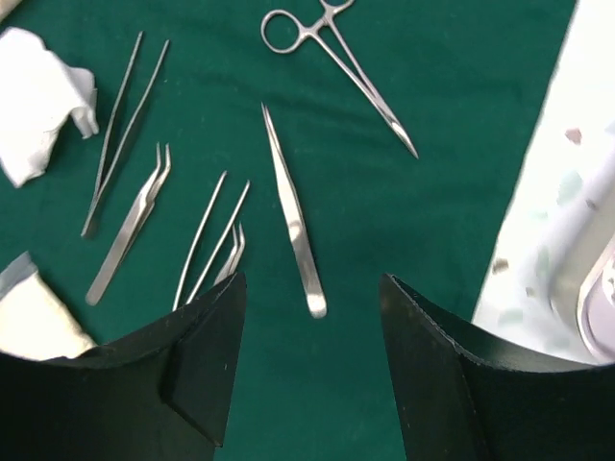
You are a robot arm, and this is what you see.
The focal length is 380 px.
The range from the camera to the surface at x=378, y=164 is 0.224 metres.
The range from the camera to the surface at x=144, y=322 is 0.250 metres.
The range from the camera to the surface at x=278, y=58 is 0.229 metres.
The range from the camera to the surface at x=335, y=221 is 0.229 metres.
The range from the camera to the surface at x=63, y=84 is 0.219 metres.
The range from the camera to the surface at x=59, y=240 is 0.255 metres.
